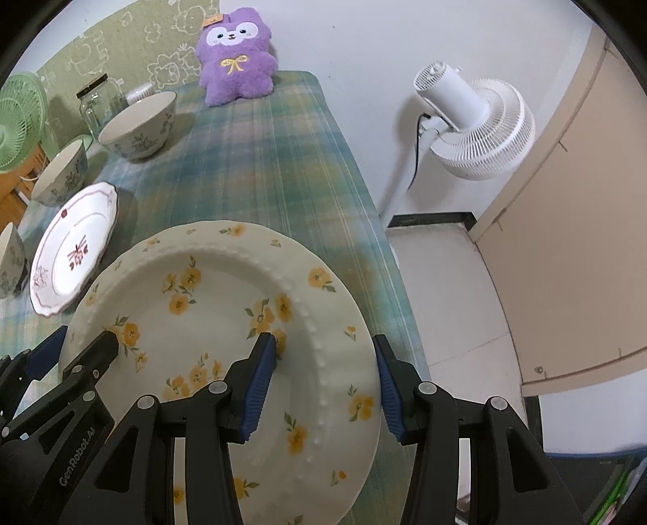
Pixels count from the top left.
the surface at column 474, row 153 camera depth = 388 millimeters.
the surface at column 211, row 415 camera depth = 61 millimeters.
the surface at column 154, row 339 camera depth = 132 millimeters.
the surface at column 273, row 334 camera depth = 124 millimeters.
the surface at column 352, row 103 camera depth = 519 millimeters.
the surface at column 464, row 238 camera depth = 1139 millimeters.
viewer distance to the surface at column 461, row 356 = 891 millimeters.
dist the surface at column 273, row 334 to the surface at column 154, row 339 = 85 millimeters.
